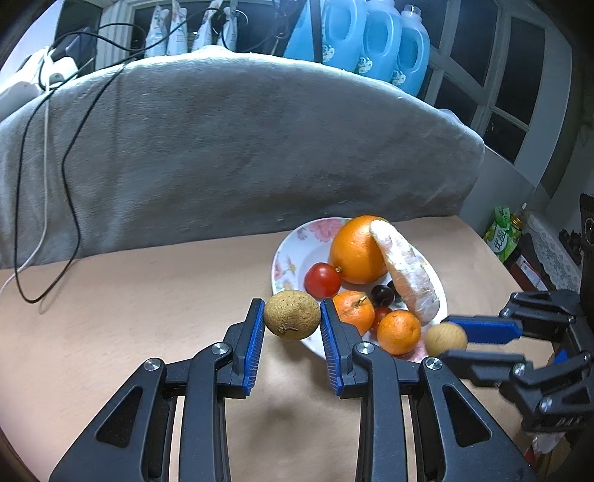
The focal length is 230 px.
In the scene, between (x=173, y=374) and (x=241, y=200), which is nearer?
(x=173, y=374)

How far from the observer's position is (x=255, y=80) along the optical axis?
142mm

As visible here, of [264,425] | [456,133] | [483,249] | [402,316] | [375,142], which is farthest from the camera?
[483,249]

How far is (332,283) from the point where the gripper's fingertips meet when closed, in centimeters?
7.5

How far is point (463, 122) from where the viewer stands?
1.181 m

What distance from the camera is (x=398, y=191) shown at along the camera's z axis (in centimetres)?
29.1

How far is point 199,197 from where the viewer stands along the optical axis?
0.664ft

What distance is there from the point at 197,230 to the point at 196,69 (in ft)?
0.526

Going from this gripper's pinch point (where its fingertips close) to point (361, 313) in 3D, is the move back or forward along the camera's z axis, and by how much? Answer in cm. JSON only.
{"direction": "forward", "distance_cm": 3.8}

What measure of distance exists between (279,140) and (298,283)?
0.130m

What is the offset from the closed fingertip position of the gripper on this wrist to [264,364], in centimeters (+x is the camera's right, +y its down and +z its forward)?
(-2.2, 5.7, 2.9)

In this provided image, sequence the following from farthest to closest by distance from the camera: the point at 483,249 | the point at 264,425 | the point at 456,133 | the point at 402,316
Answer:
the point at 483,249, the point at 456,133, the point at 402,316, the point at 264,425

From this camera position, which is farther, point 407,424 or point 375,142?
point 375,142

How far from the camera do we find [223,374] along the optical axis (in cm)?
6.9

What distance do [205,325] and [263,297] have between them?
5.8cm

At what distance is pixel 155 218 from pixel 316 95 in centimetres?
19.2

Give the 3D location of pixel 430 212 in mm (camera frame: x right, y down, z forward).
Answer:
(248, -61, 355)

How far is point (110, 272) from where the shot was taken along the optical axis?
0.182 metres

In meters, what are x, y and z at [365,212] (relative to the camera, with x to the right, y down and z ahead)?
(0.101, -0.048, 0.303)

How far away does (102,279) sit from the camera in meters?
0.173

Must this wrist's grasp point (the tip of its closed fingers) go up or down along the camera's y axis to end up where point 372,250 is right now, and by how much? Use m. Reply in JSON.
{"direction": "up", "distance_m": 0.031}

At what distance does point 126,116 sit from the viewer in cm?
12.1

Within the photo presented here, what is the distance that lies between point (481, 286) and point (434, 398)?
32.6cm

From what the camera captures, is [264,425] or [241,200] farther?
[241,200]

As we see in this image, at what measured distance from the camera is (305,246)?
9.13 inches

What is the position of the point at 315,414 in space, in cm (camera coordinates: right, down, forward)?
(1.7, 12.4, 13.5)

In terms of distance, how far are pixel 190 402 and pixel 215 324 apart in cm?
13.1
